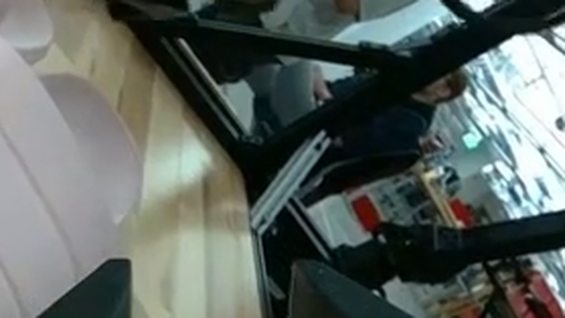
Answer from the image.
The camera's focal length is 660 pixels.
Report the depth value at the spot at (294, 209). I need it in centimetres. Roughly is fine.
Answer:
90 centimetres, roughly.
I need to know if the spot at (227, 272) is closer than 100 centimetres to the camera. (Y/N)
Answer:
Y
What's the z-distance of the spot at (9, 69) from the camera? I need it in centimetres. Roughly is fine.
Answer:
The spot at (9, 69) sits about 19 centimetres away.
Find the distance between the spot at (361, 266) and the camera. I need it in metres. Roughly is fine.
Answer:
The spot at (361, 266) sits about 0.98 metres away.
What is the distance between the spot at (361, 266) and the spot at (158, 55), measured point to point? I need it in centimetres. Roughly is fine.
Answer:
Best guess: 43 centimetres.
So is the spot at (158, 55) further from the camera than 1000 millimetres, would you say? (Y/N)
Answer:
N
